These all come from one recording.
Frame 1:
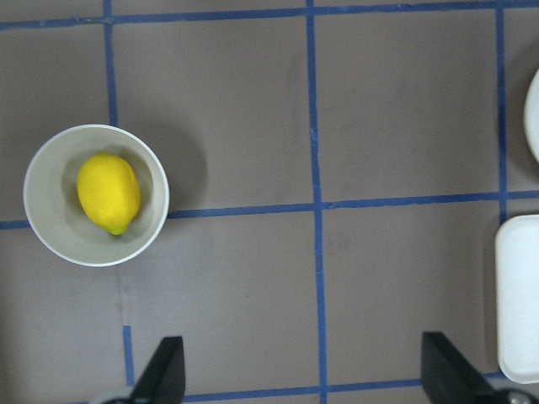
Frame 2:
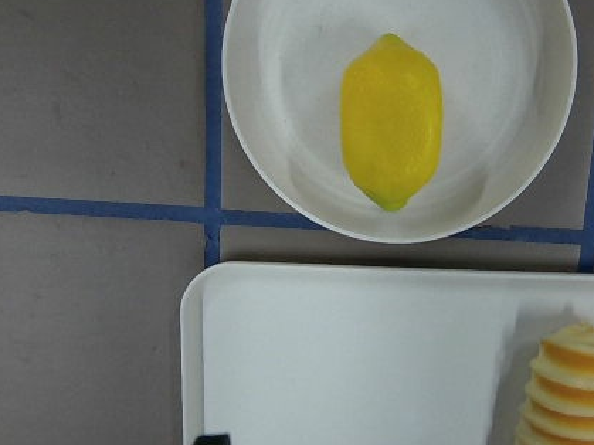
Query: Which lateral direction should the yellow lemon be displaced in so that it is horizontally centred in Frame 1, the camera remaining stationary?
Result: right
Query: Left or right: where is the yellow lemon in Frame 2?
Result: right
